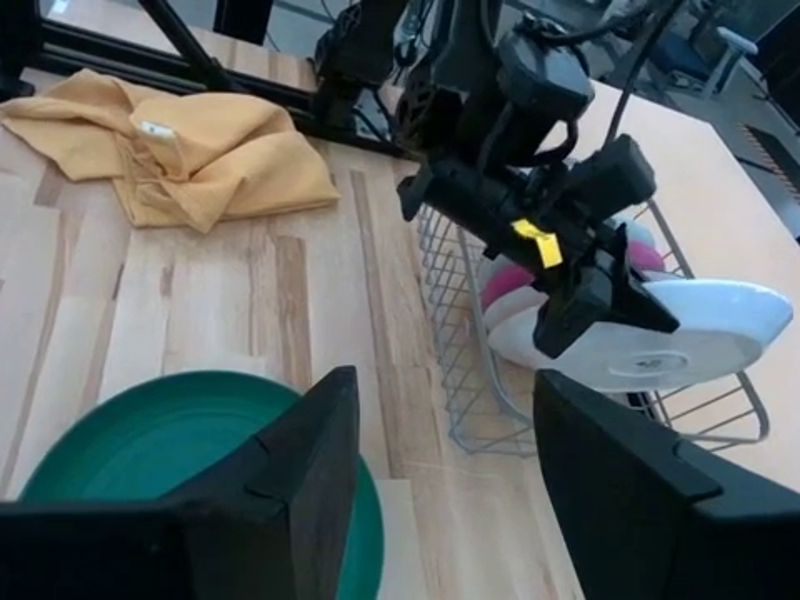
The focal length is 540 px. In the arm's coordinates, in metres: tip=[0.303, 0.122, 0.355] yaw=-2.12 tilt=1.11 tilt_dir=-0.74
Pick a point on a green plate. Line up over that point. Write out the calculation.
Green plate: pixel (180, 419)
Going straight down, the gripper lands: below the picture
Error right in the picture ≈ -0.072 m
Error up in the picture ≈ 0.156 m
Picture right, in the arm's axes = (cos(yaw), sin(yaw)) = (cos(-2.12), sin(-2.12)) = (-0.522, -0.853)
Picture up, in the arm's axes = (-sin(yaw), cos(yaw)) = (0.853, -0.522)
Move = error right × picture right + error up × picture up = -0.072 × (-0.522, -0.853) + 0.156 × (0.853, -0.522) = (0.171, -0.020) m
Goal = tip + move = (0.303, 0.122) + (0.171, -0.020) = (0.474, 0.102) m
Distance to move = √(0.171² + (-0.020)²) = 0.172 m
Already lined up (within 0.02 m)? 0.172 ≥ 0.02, so no
